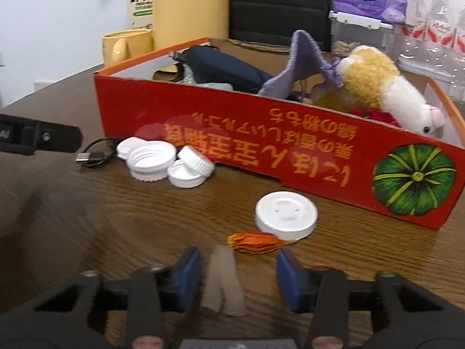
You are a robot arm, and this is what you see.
Which side edge of the image is the round white lid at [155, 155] not nearer to than the white cap at [284, 215], right or left?
Answer:
right
Turn the picture upside down. Is the white cap at [284, 215] now to the left or right of the round white lid?
Answer:
left
If someone viewed this photo upside down, would the round white lid look higher than the white cap at [284, 215] to them?
Answer:
no
